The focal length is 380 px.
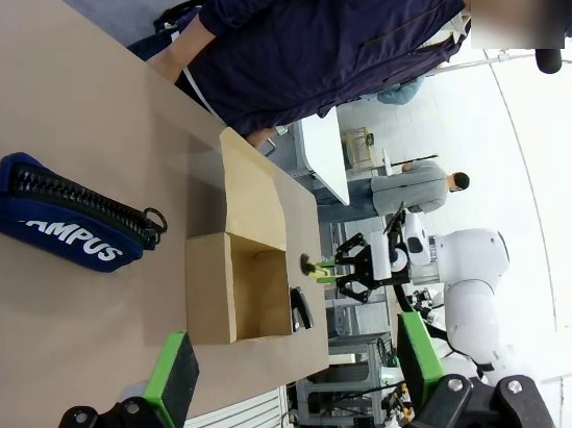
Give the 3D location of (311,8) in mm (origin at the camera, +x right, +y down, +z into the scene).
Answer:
(45, -378, 623)

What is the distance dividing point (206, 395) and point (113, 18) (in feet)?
5.522

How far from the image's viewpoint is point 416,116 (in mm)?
4447

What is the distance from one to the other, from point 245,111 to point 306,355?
2.232 feet

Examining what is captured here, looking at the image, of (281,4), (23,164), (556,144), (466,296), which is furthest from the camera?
(556,144)

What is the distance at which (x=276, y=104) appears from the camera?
31.81 inches

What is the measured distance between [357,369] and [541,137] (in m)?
3.319

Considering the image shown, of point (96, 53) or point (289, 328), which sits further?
point (289, 328)

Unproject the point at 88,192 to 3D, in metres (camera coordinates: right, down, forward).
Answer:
(-0.209, -0.024, 0.361)

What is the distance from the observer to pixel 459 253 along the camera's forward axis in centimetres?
58.7

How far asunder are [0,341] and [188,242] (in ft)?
1.213

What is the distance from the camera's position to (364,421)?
7.796 ft

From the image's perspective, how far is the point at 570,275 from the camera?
311.6 cm

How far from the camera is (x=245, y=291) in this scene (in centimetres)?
79.5

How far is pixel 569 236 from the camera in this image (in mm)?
3213

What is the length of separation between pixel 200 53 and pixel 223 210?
340 mm

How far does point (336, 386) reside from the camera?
2.516 metres

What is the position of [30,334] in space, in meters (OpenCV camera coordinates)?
(-0.285, 0.132, 0.337)

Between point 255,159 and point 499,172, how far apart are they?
3899 mm

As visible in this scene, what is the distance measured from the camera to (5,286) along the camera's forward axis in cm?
32.2

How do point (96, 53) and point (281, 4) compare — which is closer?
point (96, 53)

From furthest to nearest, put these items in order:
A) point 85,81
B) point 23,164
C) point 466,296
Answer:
point 466,296 → point 85,81 → point 23,164
